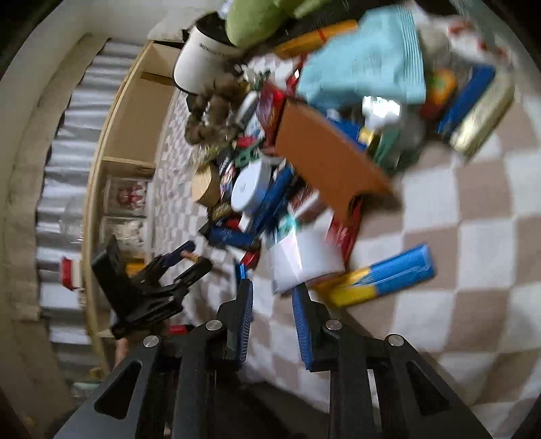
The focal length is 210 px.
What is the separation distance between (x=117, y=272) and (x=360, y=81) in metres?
0.283

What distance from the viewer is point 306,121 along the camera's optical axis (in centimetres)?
12.9

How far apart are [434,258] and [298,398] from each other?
17.9 cm

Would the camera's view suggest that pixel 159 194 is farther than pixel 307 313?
Yes

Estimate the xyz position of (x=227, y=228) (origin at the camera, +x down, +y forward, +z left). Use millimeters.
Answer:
(-5, 256, 56)

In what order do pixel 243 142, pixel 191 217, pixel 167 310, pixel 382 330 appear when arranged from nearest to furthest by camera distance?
pixel 382 330 → pixel 167 310 → pixel 243 142 → pixel 191 217

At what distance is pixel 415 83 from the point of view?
0.073 meters

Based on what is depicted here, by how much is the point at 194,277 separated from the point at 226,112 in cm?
22.3

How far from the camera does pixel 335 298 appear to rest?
5.39 inches

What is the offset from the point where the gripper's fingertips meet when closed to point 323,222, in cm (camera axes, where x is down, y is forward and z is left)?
(-4.5, 3.8, -4.1)

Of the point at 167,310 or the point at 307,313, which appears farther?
the point at 167,310

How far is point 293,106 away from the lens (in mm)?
137

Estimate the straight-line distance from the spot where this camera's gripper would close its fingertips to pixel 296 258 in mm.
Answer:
25

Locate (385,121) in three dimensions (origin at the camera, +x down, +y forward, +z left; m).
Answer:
(-0.067, 0.099, -0.068)

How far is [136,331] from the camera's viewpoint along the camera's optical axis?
0.197m

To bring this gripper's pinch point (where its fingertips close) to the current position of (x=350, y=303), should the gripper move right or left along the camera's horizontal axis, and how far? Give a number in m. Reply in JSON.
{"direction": "right", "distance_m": 0.052}

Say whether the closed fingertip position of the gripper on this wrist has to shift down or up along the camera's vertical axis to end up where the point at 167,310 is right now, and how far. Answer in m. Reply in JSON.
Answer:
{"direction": "down", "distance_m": 0.050}

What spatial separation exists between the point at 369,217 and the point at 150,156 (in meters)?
1.066

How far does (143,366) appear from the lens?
0.050 m

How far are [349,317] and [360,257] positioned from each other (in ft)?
0.143

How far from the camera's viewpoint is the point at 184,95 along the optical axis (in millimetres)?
659

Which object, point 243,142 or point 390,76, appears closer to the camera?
point 390,76

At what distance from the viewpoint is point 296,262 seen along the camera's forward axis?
0.130 m

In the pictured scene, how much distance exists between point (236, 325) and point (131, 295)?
0.192 m

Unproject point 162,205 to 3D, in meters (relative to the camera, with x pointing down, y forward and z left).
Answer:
(-0.093, 0.627, 0.370)

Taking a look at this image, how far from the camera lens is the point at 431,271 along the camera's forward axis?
9.1 cm

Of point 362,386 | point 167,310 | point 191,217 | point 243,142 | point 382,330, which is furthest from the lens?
point 191,217
